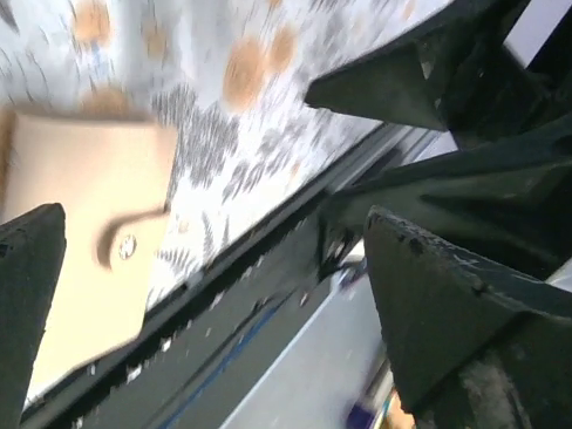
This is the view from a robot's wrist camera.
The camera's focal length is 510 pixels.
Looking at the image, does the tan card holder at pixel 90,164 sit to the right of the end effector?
no
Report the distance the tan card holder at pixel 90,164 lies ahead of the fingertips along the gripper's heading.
4.3 cm
